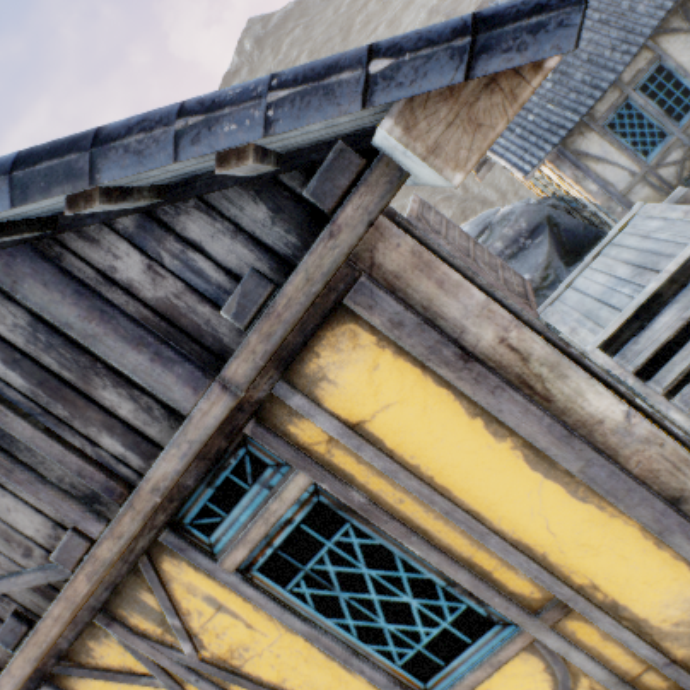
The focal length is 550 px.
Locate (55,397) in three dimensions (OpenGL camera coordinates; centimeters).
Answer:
(-129, -23, -228)

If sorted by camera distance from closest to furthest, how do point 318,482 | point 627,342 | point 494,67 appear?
point 494,67 < point 318,482 < point 627,342

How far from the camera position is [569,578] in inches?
110

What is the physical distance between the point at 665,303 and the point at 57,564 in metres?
5.83

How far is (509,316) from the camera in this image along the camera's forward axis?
246 cm

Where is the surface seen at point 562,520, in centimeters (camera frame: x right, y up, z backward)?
(101, -84, -270)

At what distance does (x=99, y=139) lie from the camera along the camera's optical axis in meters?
1.37

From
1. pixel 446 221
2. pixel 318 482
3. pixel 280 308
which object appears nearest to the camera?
pixel 280 308

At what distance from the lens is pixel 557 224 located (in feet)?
49.6

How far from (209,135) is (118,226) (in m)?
0.91

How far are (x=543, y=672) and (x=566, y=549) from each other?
2.52 feet

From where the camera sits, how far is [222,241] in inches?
82.4

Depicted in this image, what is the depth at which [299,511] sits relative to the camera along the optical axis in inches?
107

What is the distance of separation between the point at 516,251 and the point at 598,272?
8.45 meters

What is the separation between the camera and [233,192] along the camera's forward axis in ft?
6.69

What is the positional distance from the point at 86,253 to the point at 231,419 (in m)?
0.97

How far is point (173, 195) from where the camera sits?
6.57ft

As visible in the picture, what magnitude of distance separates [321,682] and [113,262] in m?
2.54

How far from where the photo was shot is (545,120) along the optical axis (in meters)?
12.6

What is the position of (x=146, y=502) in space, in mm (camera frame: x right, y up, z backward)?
(-911, -719, -2368)

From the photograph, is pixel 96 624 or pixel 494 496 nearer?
pixel 494 496

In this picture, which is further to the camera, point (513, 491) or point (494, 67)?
point (513, 491)

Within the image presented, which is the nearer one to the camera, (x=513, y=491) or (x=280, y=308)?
(x=280, y=308)
